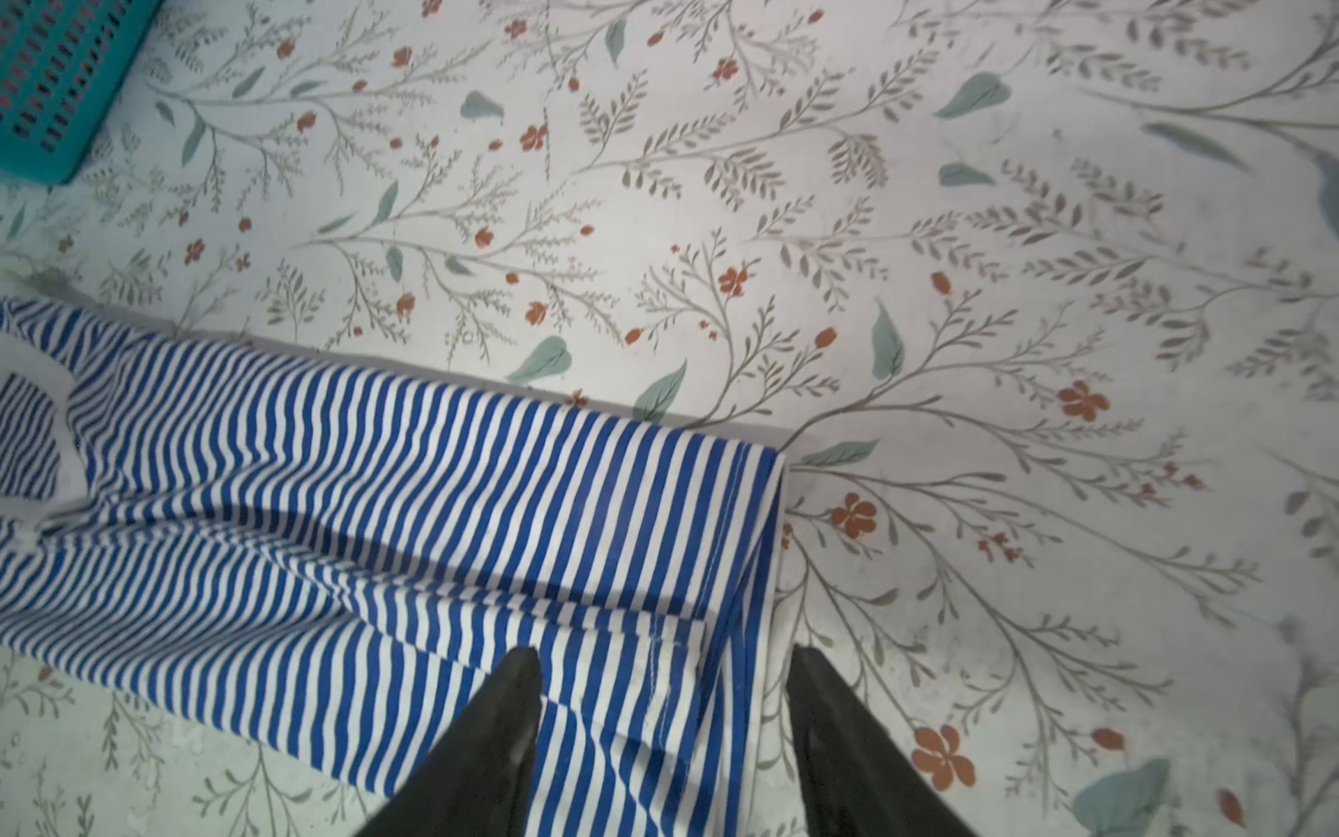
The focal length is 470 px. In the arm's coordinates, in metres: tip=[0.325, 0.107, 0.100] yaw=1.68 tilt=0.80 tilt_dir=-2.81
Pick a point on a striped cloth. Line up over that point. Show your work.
Striped cloth: pixel (337, 530)
Where the gripper would land: (710, 624)
Error right in the picture ≈ -0.178 m
Error up in the picture ≈ 0.036 m
Picture right, in the arm's axes = (cos(yaw), sin(yaw)) = (cos(1.68), sin(1.68)) = (-0.109, 0.994)
Picture up, in the arm's axes = (-sin(yaw), cos(yaw)) = (-0.994, -0.109)
Move = error right · picture right + error up · picture up = -0.178 · (-0.109, 0.994) + 0.036 · (-0.994, -0.109) = (-0.016, -0.181) m
Goal = tip + move = (0.325, 0.107) + (-0.016, -0.181) = (0.309, -0.074) m
Distance to move = √((-0.016)² + (-0.181)²) = 0.182 m
Already lined up (within 0.02 m)? 0.182 ≥ 0.02, so no
